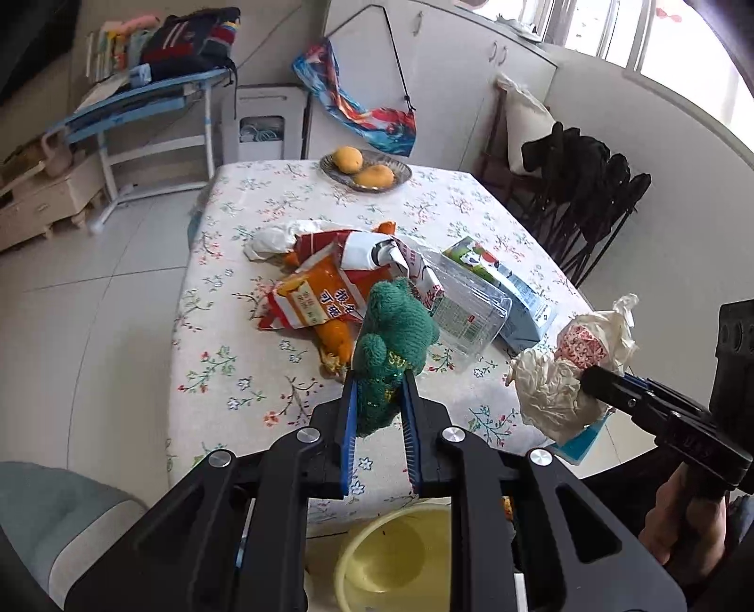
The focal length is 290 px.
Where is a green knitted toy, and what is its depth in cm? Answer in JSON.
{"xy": [399, 330], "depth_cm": 11.0}
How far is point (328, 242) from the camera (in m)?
0.227
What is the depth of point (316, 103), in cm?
96.8
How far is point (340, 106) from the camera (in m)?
0.963
